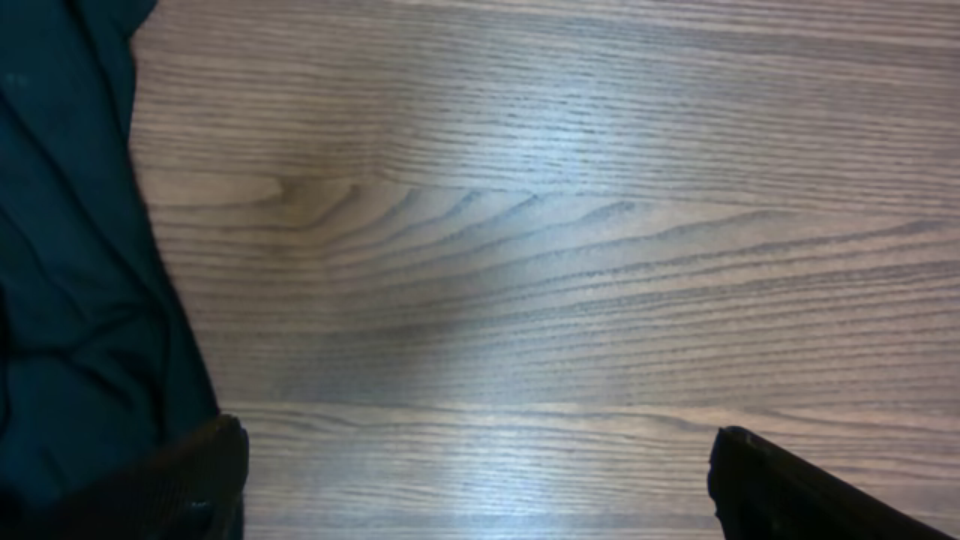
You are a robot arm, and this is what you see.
The distance from the fingertips to the black garment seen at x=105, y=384 is 249 mm.
